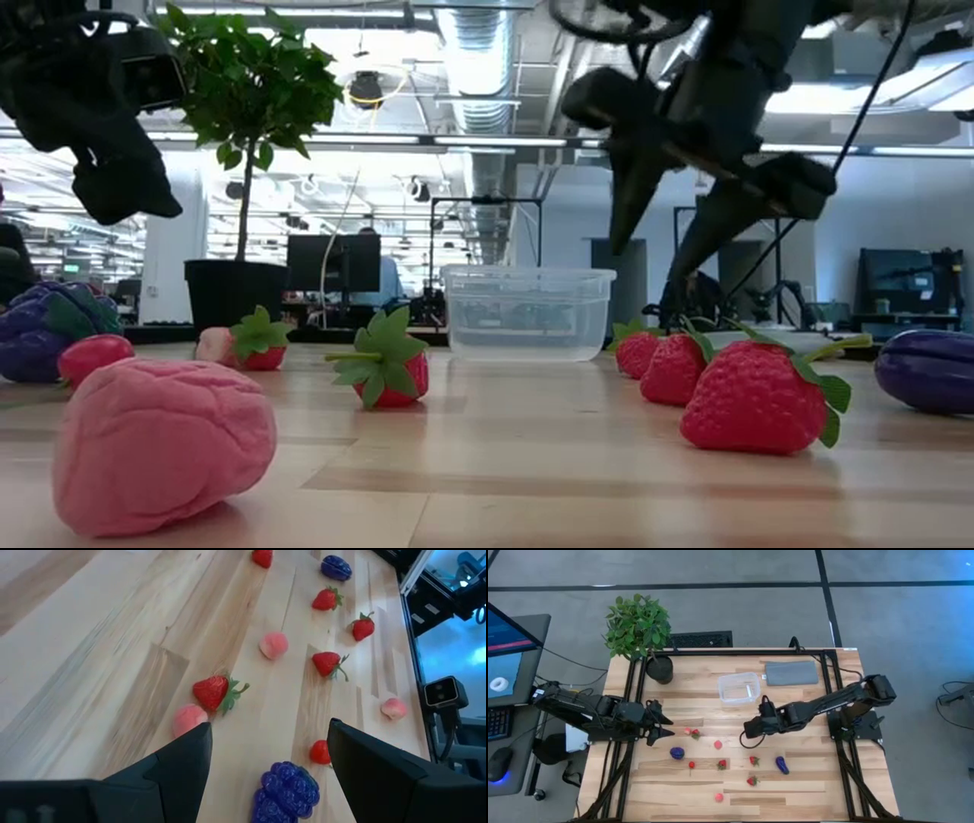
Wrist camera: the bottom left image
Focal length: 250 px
How far does the TCP still need to travel forward to reach the level of the strawberry located at (215, 692) (inches)? 4.2
On which side, left or right, of the fingers is the strawberry located at (215, 692)? left
